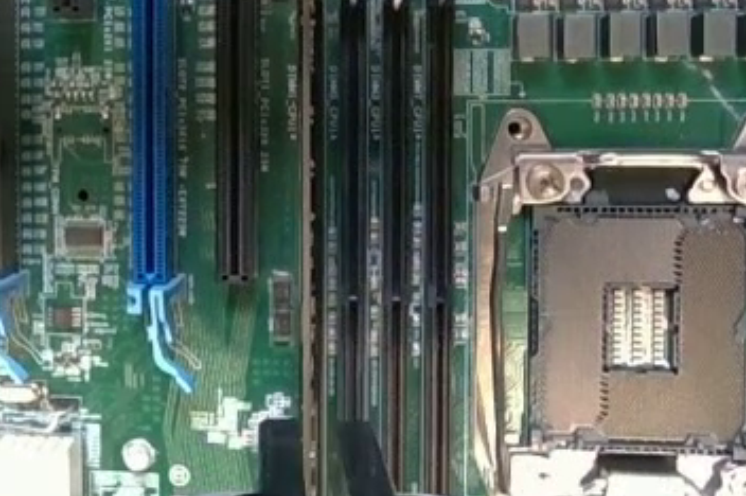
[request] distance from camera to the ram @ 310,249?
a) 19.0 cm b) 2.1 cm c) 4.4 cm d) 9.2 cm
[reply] a)
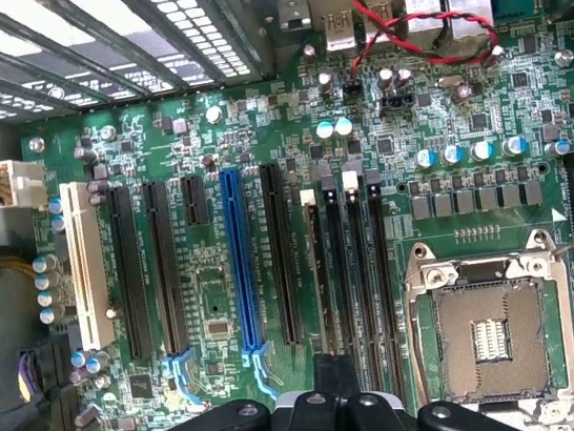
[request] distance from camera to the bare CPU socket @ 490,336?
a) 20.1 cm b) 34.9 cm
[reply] a)
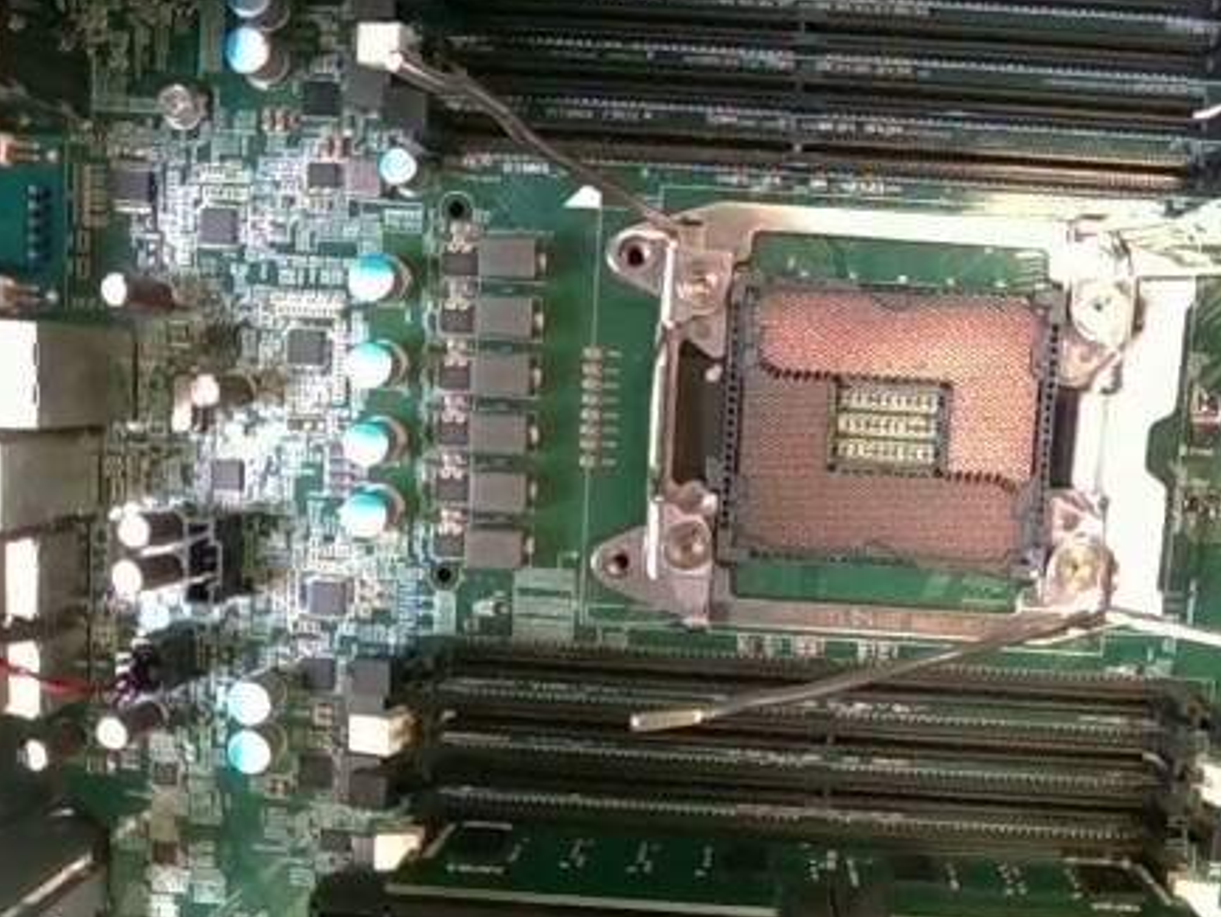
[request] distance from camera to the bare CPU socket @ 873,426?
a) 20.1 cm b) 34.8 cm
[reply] a)
